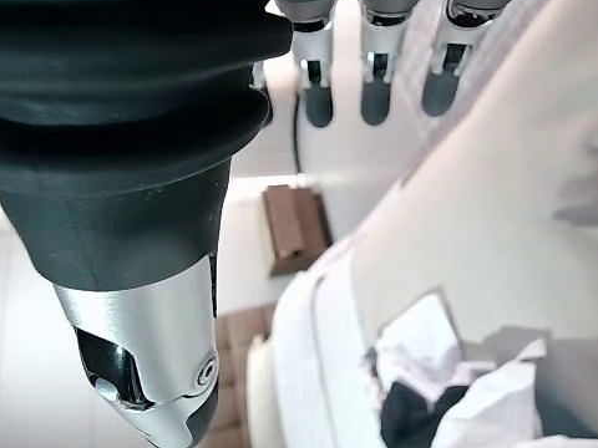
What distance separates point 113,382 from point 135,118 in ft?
0.157

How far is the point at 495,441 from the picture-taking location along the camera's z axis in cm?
37.3

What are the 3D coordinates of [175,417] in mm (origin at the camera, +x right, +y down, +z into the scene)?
(-24, 38, 79)

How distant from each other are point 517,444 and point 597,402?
83mm

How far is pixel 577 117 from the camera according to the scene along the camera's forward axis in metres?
0.394

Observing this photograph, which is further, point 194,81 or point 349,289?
point 349,289

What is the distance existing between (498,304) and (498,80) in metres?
0.280

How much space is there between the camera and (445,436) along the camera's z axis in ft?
1.335

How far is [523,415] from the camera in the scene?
0.366 metres

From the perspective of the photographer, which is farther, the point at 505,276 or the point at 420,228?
the point at 420,228

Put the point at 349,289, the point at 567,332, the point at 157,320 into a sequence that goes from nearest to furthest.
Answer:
1. the point at 157,320
2. the point at 567,332
3. the point at 349,289

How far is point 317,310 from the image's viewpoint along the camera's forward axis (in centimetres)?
113.1

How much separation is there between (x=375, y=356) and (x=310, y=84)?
0.567 meters

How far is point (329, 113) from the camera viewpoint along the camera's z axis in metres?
0.176

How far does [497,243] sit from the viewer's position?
1.423ft

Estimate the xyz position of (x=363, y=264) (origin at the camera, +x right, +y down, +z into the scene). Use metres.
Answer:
(0.129, 0.080, 0.766)

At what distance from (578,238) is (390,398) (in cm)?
30.8

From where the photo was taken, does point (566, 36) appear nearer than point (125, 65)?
No

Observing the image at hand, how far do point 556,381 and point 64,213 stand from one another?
0.461 metres

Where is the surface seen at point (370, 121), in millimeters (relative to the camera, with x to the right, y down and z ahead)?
(34, -48, 182)

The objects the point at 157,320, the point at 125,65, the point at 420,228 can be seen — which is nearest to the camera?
the point at 125,65

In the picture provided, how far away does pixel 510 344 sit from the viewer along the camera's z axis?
423 mm

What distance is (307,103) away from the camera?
0.172 meters
